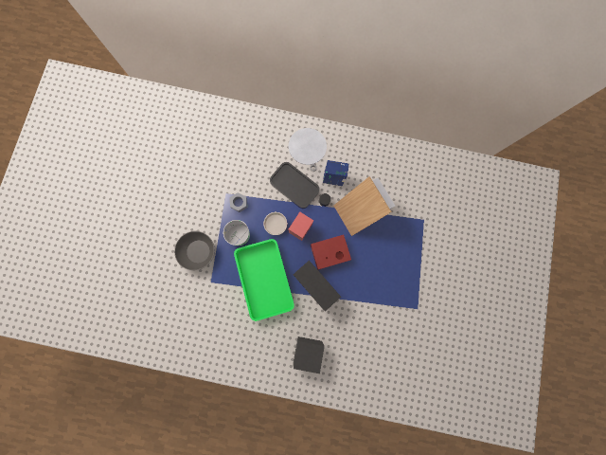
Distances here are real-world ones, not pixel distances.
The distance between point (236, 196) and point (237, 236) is 94 mm.
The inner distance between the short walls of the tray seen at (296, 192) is 107 mm.
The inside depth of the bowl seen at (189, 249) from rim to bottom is 30 mm.
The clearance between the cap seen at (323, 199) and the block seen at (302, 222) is 52 mm.
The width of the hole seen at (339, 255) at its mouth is 19 mm.
